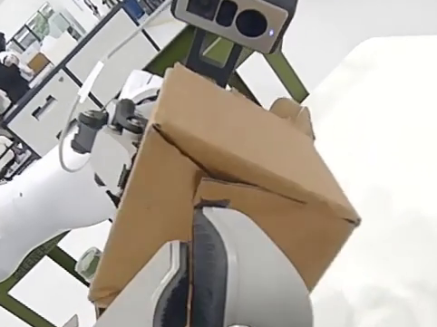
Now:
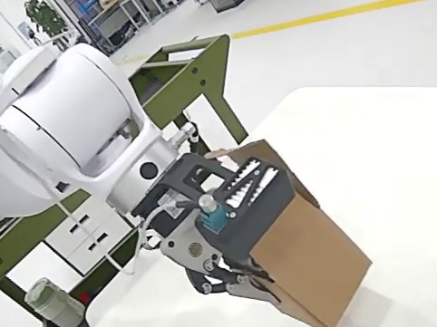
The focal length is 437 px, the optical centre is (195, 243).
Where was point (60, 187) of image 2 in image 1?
moved
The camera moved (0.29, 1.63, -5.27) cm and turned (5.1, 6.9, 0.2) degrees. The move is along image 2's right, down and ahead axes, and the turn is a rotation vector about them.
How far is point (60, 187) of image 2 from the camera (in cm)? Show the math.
In image 1: it moved, so can't triangulate
Depth ≈ 37.9 cm
